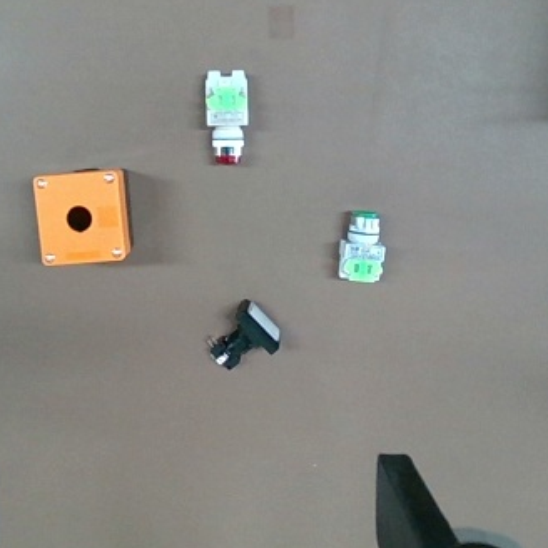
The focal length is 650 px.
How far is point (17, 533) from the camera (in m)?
0.658
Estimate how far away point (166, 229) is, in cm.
61.6
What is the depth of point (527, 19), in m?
0.594
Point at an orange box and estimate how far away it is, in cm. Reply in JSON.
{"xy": [82, 208], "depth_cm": 55.3}
